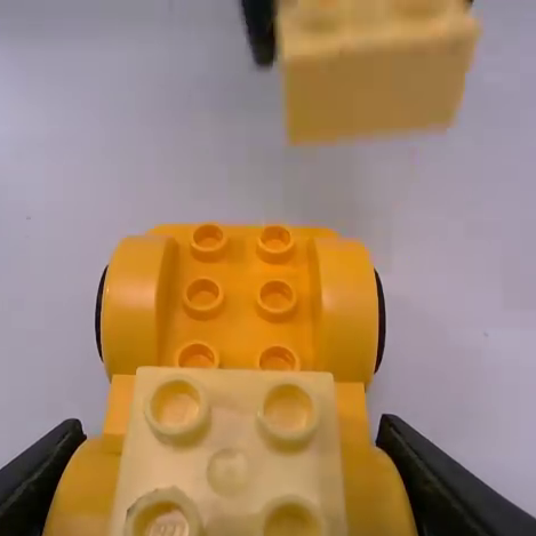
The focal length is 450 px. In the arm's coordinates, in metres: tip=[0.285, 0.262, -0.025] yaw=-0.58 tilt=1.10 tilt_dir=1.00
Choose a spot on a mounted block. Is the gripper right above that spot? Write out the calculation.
Mounted block: at (228, 457)
Spot straight below the gripper: (232, 443)
Gap right in the picture ≈ 0.000 m
Gap up in the picture ≈ -0.011 m
Picture right, in the arm's axes = (cos(yaw), sin(yaw)) = (cos(-0.58), sin(-0.58)) = (0.836, -0.548)
Picture up, in the arm's axes = (-sin(yaw), cos(yaw)) = (0.548, 0.836)
Move = gap right × picture right + gap up × picture up = 0.000 × (0.836, -0.548) + (-0.011) × (0.548, 0.836) = (-0.006, -0.009) m
Goal = tip + move = (0.285, 0.262) + (-0.006, -0.009) = (0.279, 0.253) m
Length of the move = √((-0.006)² + (-0.009)²) = 0.011 m
Lined up (within 0.02 m)? 0.011 < 0.02, so yes
